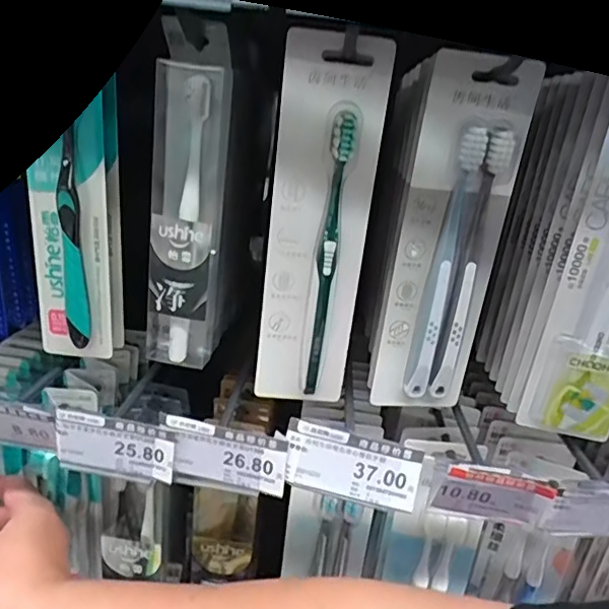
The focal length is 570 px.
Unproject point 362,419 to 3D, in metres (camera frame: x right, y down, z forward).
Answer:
(0.048, 0.094, 0.464)

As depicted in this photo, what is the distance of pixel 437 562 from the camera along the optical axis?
45.2cm

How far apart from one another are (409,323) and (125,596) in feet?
0.826

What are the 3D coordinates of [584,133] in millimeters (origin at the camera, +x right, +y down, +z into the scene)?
(173, -106, 350)

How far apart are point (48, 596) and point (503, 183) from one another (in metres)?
0.387

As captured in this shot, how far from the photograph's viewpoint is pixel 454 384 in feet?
1.353

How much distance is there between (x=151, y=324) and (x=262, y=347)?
7.7 centimetres

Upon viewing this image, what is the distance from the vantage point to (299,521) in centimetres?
46.4

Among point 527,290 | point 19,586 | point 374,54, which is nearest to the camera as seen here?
point 374,54

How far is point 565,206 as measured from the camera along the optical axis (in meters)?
0.382

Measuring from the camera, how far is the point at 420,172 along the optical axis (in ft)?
1.165

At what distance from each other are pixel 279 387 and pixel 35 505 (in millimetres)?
216

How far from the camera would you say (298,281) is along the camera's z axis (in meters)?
0.375

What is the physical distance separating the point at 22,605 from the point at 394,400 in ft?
0.912

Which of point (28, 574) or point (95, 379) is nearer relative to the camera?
point (28, 574)

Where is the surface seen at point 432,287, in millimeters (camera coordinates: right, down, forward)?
(86, -11, 382)

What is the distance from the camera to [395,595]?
0.298 meters

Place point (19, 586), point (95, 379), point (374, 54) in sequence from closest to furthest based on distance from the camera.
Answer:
point (374, 54) < point (19, 586) < point (95, 379)

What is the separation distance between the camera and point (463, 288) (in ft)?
1.254

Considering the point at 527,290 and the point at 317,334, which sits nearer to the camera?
the point at 317,334

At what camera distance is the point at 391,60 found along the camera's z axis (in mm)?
327

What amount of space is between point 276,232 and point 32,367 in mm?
278
